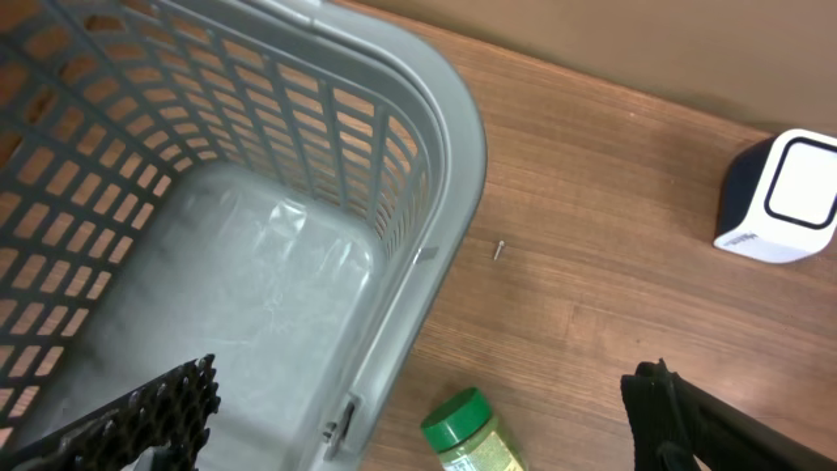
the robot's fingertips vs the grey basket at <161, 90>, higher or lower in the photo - lower
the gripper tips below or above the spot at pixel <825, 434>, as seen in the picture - above
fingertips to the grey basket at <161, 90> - 20.1 centimetres to the left, 3.0 centimetres up and 27.3 centimetres forward
